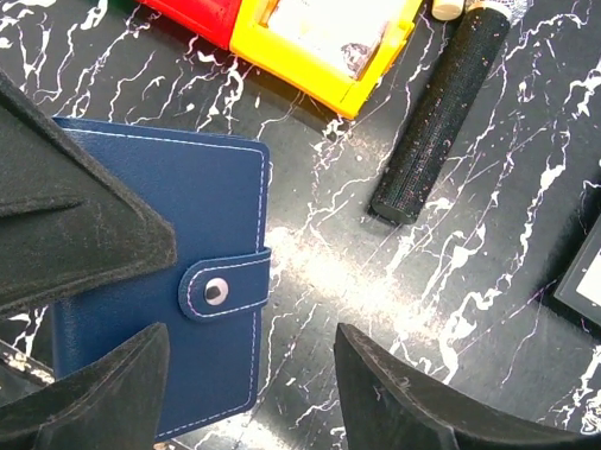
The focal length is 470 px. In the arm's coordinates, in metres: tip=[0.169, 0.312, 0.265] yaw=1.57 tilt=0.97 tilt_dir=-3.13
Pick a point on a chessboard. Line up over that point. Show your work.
Chessboard: at (595, 287)
Where the gripper would land: (252, 335)
Error right in the picture ≈ 0.277 m
Error up in the picture ≈ 0.033 m
Picture right, in the arm's axes = (cos(yaw), sin(yaw)) = (cos(1.57), sin(1.57)) = (0.001, 1.000)
Picture up, in the arm's axes = (-sin(yaw), cos(yaw)) = (-1.000, 0.001)
Move = error right × picture right + error up × picture up = 0.277 × (0.001, 1.000) + 0.033 × (-1.000, 0.001) = (-0.033, 0.277) m
Goal = tip + move = (0.169, 0.312) + (-0.033, 0.277) = (0.136, 0.589) m
Length of the move = √((-0.033)² + 0.277²) = 0.279 m
Lined up before the move (within 0.02 m)? 0.279 ≥ 0.02, so no
